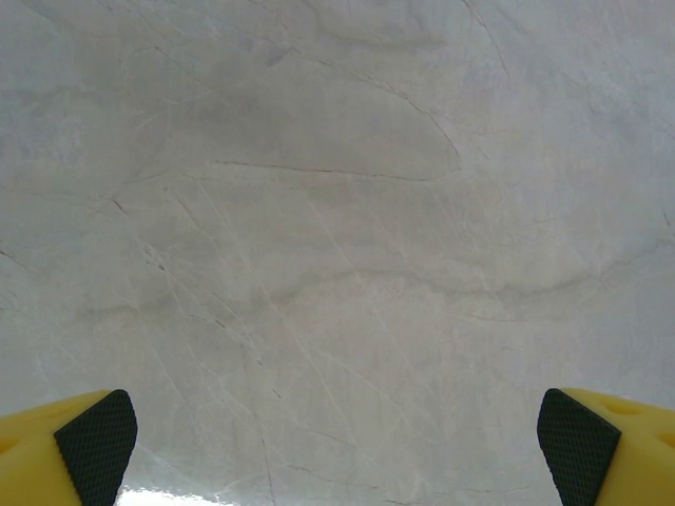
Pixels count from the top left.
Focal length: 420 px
[request] Point <248, 390> is how far from the camera?
A. 17.3cm
B. 10.3cm
C. 29.2cm
D. 49.3cm
[reply] A.
[request] Does point <145, 341> fall at a range of less than 20cm from the camera?
A. No
B. Yes
[reply] B.
[request] What's the depth of point <545, 211> in this frame?
A. 22.7cm
B. 12.1cm
C. 42.5cm
[reply] A.
[request] Report the point-to-point distance between point <248, 390> and point <509, 216>.
A. 15.7cm
B. 25.6cm
C. 9.6cm
D. 5.9cm
[reply] A.
[request] what depth is point <379, 390> at
A. 35.2cm
B. 10.7cm
C. 19.4cm
[reply] C.
[request] Give me the range from the camera to point <420, 247>.
A. 20.0cm
B. 11.8cm
[reply] A.
[request] Determine the distance from point <431, 332> to point <545, 211>.
A. 9.5cm
B. 4.5cm
[reply] A.
